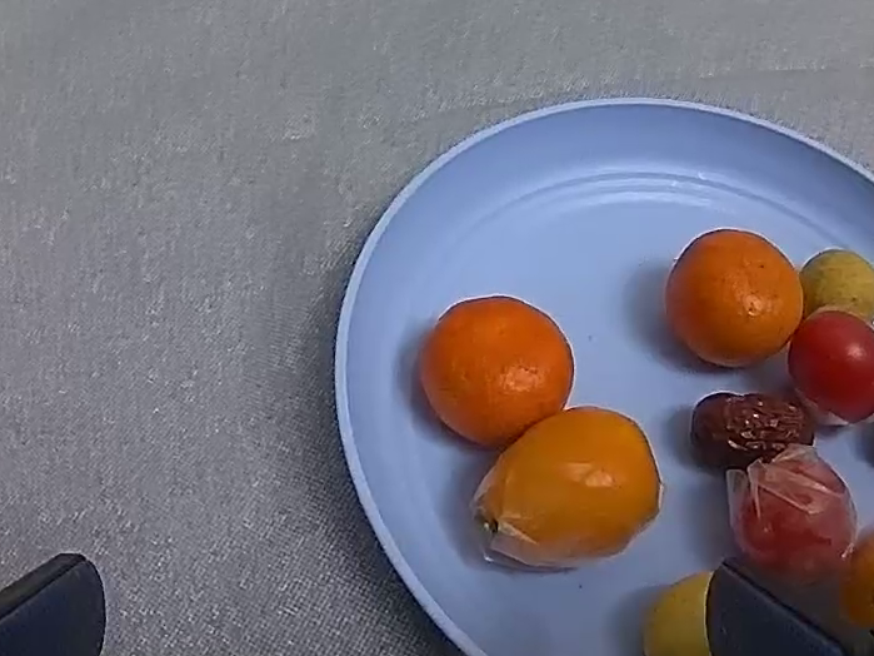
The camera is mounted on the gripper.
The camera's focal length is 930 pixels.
Input: To touch the wrapped orange seen at (572, 490) and then the small yellow fruit seen at (840, 283), should the gripper travel to the left or right?
Output: right
Input: If the image is turned a quarter turn counterclockwise, does the wrapped orange seen at (572, 490) end up lower or higher than the small yellow fruit seen at (840, 283)?
Output: lower
Input: Were the photo reflected across its vertical midline, where would the wrapped red fruit seen at (793, 521) end up, right or left?
Output: left
